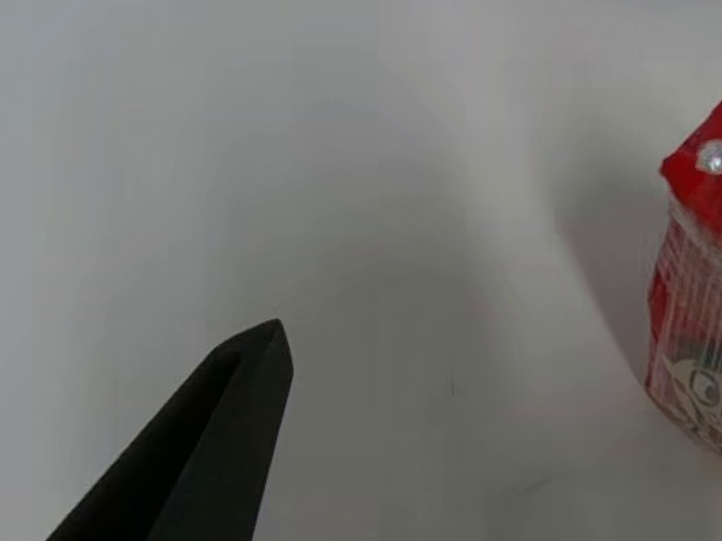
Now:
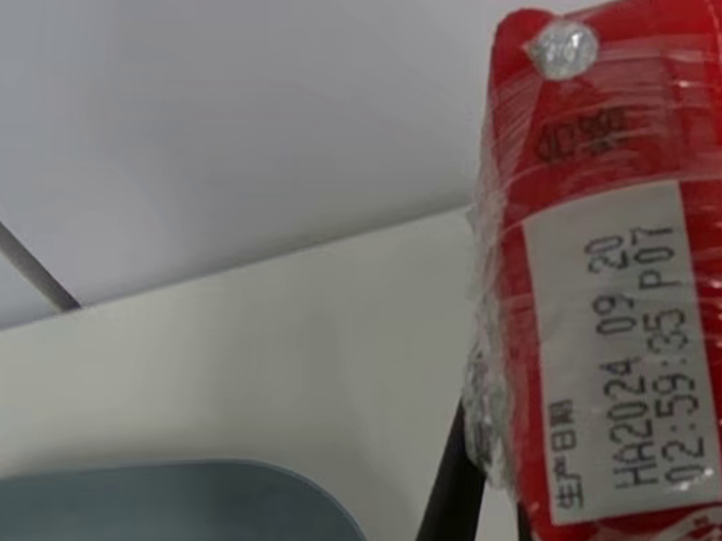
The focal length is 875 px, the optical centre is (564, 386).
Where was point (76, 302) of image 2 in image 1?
out of view
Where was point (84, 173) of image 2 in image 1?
out of view
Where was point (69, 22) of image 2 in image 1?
out of view
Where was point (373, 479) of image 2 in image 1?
out of view
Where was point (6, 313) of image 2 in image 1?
out of view
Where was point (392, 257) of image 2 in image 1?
out of view
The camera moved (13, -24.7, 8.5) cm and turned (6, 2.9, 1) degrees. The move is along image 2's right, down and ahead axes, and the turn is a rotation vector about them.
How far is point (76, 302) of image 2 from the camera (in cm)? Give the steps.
Same point in image 1: out of view, so can't triangulate
Depth by eye ≈ 28.1 cm
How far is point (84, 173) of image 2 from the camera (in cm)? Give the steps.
Same point in image 1: out of view, so can't triangulate
Depth by eye ≈ 24.0 cm
